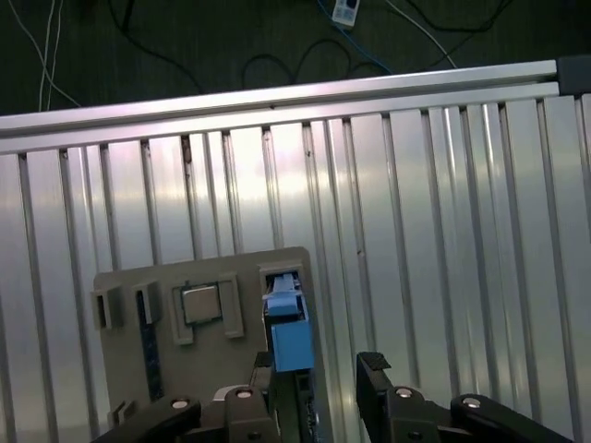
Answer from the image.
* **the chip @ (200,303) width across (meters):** 0.032
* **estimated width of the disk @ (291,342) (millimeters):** 22
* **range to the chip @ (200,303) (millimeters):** 339
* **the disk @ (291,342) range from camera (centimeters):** 19.9
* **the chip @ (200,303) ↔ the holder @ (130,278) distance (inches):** 2.9
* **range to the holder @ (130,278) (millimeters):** 346
